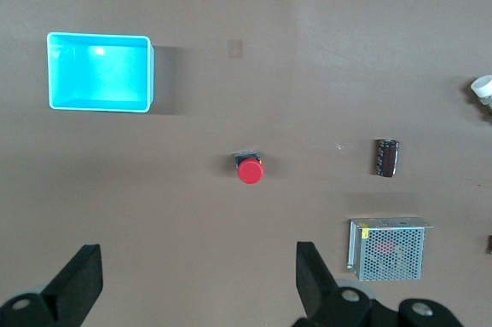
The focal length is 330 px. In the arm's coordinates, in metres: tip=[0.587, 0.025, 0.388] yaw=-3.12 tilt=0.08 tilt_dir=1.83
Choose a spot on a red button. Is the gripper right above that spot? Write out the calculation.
Red button: pixel (251, 169)
Where the gripper would land: (211, 125)
Offset right in the picture ≈ 0.059 m
Offset up in the picture ≈ -0.055 m
Picture right, in the arm's axes = (cos(yaw), sin(yaw)) = (cos(-3.12), sin(-3.12)) = (-1.000, -0.022)
Picture up, in the arm's axes = (-sin(yaw), cos(yaw)) = (0.022, -1.000)
Move = offset right × picture right + offset up × picture up = 0.059 × (-1.000, -0.022) + (-0.055) × (0.022, -1.000) = (-0.060, 0.054) m
New position = tip + move = (0.587, 0.025) + (-0.060, 0.054) = (0.527, 0.079) m
Distance to move = √((-0.060)² + 0.054²) = 0.081 m
Lined up (within 0.02 m)? 0.081 ≥ 0.02, so no
